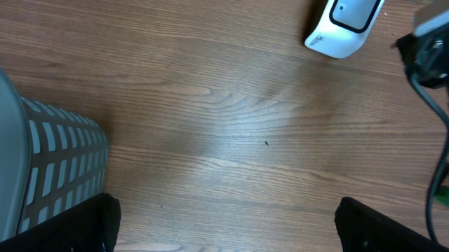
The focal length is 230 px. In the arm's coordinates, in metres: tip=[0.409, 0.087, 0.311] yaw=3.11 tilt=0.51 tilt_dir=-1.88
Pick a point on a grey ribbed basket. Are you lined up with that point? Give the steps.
Grey ribbed basket: pixel (58, 178)
Where the gripper would land: (198, 151)
Gap right in the picture ≈ -0.132 m
Gap up in the picture ≈ -0.011 m
Picture right, in the arm's axes = (cos(yaw), sin(yaw)) = (cos(3.11), sin(3.11)) = (-1.000, 0.032)
Picture up, in the arm's axes = (-sin(yaw), cos(yaw)) = (-0.032, -1.000)
Move = gap right * picture right + gap up * picture up = -0.132 * (-1.000, 0.032) + (-0.011) * (-0.032, -1.000) = (0.132, 0.007) m
New position = tip + move = (0.409, 0.087) + (0.132, 0.007) = (0.541, 0.094) m
Length of the move = sqrt(0.132^2 + 0.007^2) = 0.132 m
Lined up (within 0.02 m)? 0.132 >= 0.02, so no
